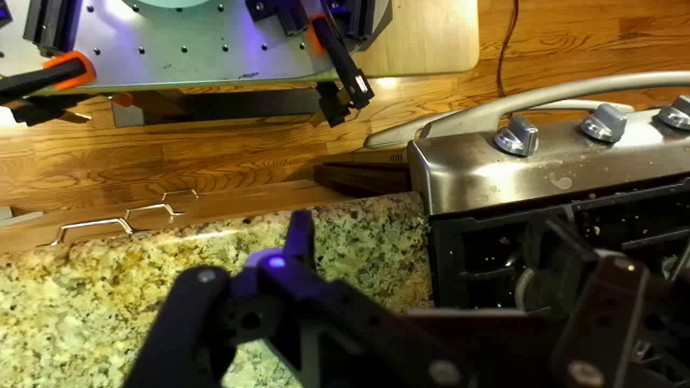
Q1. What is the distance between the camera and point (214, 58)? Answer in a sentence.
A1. The scene depth at point (214, 58) is 40.2 cm.

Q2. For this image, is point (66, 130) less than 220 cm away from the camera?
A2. Yes

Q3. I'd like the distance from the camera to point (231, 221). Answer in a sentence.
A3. The distance from the camera to point (231, 221) is 42.0 cm.

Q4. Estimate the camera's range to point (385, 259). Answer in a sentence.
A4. Measured from the camera, point (385, 259) is 45.2 cm away.

